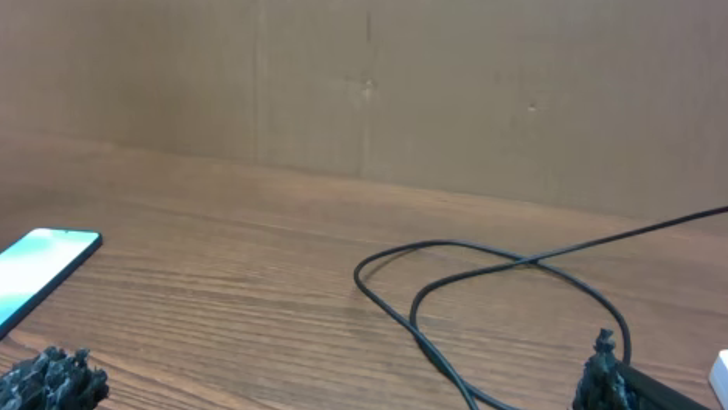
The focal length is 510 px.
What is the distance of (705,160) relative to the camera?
1.850 feet

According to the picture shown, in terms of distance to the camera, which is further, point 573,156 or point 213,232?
point 573,156

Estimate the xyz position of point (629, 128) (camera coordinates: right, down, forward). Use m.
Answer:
(0.293, -0.085, 0.569)

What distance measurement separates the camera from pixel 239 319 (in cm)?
39.8

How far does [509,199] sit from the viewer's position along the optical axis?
0.63m

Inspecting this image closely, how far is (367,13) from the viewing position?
1.927 ft

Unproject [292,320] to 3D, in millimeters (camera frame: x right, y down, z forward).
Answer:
(-57, 92, 400)

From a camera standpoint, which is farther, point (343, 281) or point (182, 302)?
point (343, 281)

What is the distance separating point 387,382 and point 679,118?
0.44 metres

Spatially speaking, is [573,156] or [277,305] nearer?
[277,305]

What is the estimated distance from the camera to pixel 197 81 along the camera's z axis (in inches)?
26.56

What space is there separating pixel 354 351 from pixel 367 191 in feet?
0.93

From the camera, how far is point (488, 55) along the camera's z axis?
574 mm

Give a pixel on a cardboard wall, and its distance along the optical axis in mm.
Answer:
(466,41), 574 mm

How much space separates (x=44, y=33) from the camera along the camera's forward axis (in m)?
0.71

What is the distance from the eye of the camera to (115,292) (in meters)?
0.42

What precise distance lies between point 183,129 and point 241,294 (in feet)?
1.21

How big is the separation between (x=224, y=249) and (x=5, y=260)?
19.4 centimetres
